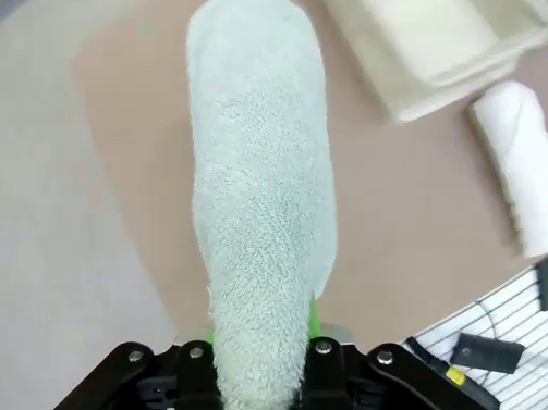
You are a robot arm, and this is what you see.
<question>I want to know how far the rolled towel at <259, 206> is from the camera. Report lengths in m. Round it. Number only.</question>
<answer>0.13</answer>
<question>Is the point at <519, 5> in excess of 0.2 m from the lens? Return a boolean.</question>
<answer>true</answer>
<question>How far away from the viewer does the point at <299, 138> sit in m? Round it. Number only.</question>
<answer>0.15</answer>
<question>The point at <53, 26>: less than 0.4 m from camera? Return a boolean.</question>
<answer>false</answer>
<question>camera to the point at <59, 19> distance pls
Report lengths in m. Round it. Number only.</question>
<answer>0.63</answer>
